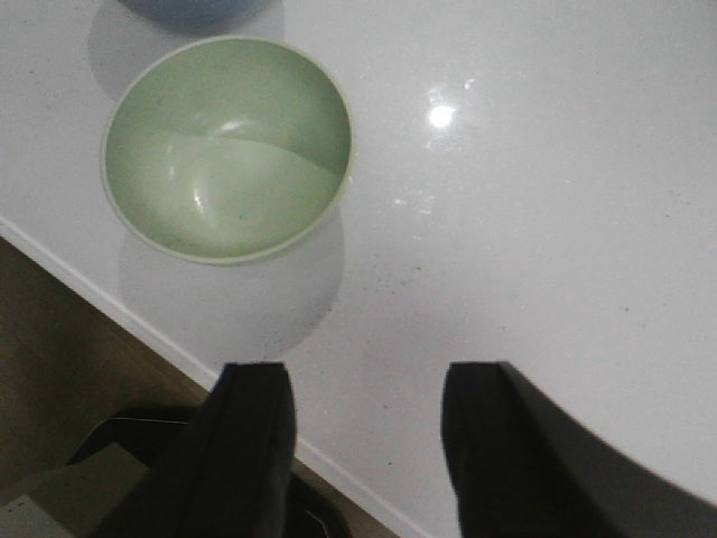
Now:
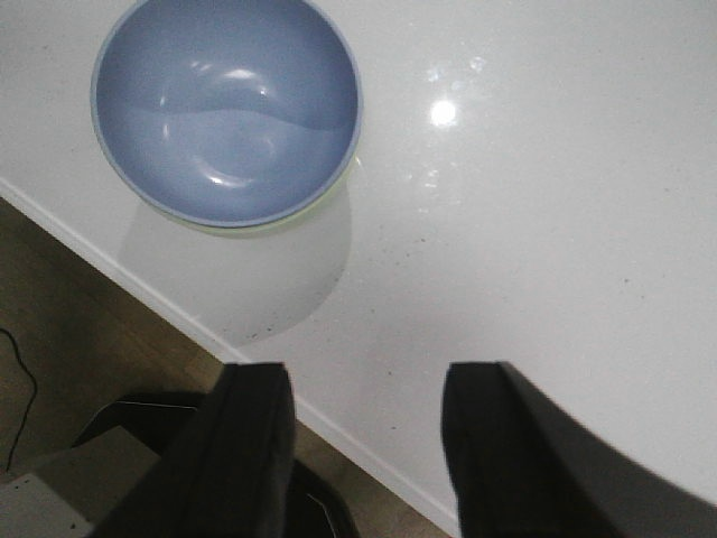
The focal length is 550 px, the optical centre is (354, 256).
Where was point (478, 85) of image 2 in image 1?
[474, 108]
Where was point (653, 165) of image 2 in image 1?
[652, 189]
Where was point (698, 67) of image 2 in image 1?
[697, 88]
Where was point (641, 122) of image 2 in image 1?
[639, 145]
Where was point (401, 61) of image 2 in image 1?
[395, 83]
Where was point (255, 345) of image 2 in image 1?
hidden
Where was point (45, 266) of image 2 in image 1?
[41, 279]
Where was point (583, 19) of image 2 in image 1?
[579, 40]
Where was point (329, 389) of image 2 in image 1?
[323, 424]
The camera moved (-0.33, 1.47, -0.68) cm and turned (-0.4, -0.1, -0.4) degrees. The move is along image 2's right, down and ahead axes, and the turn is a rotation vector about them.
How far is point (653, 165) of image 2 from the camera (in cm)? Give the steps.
Same point in image 1: (652, 189)
Lens distortion: small
Without the rotation = (652, 189) rotated by (0.4, 0.1, 0.4) degrees = (654, 187)
Shift in y = 187 − 165 = 22 px
Pixels from centre = 187 − 256 = -69 px
Depth = (focal length × move down − pixels from centre × move ahead) / shift = (550 × 1.47 − (-69) × (-0.68)) / 22 = (808.5 − 46.92) / 22 = 761.58 / 22 = 34.6 cm
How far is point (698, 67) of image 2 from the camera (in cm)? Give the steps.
Same point in image 1: (697, 88)
Lens distortion: small
Without the rotation = (697, 88) rotated by (0.4, 0.1, 0.4) degrees = (700, 86)
Shift in y = 86 − 67 = 19 px
Pixels from centre = 86 − 256 = -170 px
Depth = (focal length × move down − pixels from centre × move ahead) / shift = (550 × 1.47 − (-170) × (-0.68)) / 19 = (808.5 − 115.6) / 19 = 692.9 / 19 = 36.5 cm
